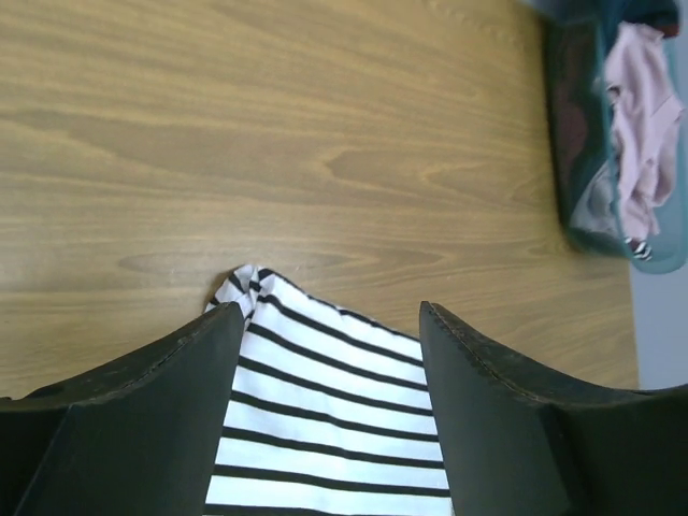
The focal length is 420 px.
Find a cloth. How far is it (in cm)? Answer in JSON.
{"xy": [648, 108], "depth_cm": 47.3}
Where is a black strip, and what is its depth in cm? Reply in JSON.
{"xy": [249, 364], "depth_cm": 25.8}
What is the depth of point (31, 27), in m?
0.211
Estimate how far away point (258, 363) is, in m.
0.262
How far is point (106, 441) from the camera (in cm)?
6.6
